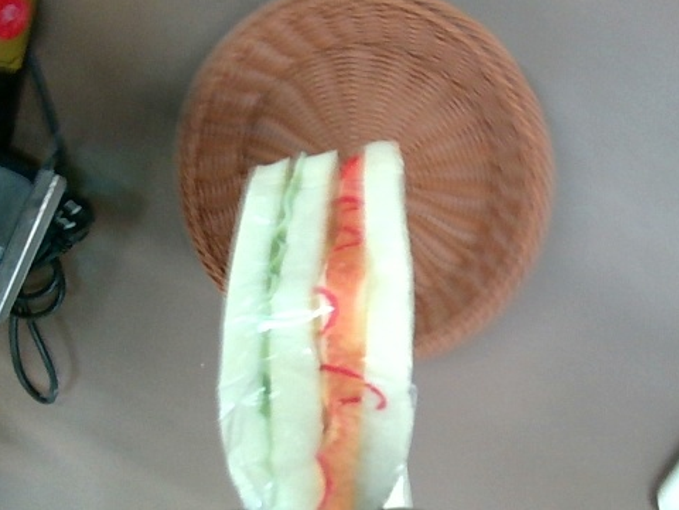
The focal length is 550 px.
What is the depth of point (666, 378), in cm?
50.2
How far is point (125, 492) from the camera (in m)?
0.60
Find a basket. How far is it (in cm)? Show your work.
Location: (347, 64)
Edges: (190, 96), (548, 216)
Apparent size = sqrt((548 - 190)^2 + (216 - 96)^2) = 378 px
Physical size: about 28.9 cm
Depth = focal length * physical size / apparent size = 550 * 28.9 / 378 = 42.1 cm
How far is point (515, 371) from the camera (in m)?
0.51
